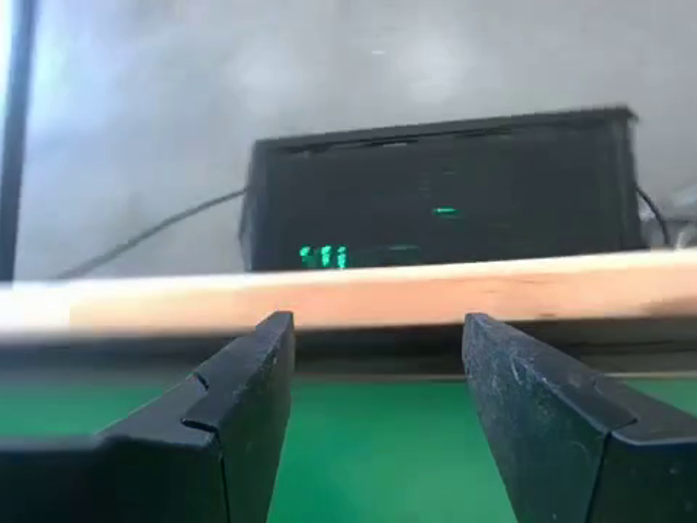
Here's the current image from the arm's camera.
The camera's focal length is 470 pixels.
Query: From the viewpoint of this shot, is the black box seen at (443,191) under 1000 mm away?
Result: Yes
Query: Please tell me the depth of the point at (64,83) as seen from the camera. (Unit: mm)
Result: Approx. 1297 mm
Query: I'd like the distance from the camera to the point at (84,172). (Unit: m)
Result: Approx. 1.245 m
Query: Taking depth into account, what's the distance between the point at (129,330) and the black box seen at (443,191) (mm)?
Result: Approx. 418 mm
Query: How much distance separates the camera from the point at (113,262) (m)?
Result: Approx. 1.197 m
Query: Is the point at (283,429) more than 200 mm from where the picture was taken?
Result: No
